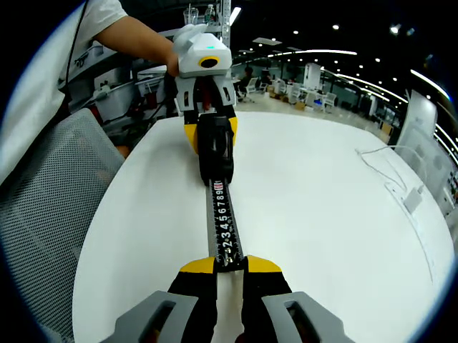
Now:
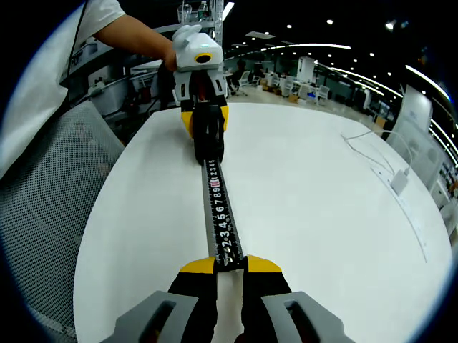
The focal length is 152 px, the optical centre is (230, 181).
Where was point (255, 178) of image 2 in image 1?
[266, 202]
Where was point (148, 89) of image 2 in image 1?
[154, 94]
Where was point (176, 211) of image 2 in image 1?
[178, 240]
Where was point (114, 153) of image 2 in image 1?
[114, 165]
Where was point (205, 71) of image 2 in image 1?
[210, 77]
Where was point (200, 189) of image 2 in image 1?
[205, 215]
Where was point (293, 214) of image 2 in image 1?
[308, 245]
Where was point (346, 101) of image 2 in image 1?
[352, 108]
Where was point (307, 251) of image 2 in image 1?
[319, 286]
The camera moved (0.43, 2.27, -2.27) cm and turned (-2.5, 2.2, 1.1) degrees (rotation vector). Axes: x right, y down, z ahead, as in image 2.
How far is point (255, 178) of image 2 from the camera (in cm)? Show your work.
Same point in image 1: (266, 202)
Lens distortion: small
Corrected for the turn = (266, 202) rotated by (2.5, -2.2, -1.1) degrees = (260, 195)
Parallax in y = 195 − 178 = 17 px
Pixels from centre = 195 − 181 = 14 px
Depth = (focal length × move down − pixels from centre × move ahead) / parallax = (152 × 2.27 − 14 × (-2.27)) / 17 = (345.04 − (-31.78)) / 17 = 376.82 / 17 = 22.2 cm
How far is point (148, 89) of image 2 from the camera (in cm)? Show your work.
Same point in image 1: (154, 94)
Lens distortion: too large to triangulate
Depth by eye ≈ 90.7 cm
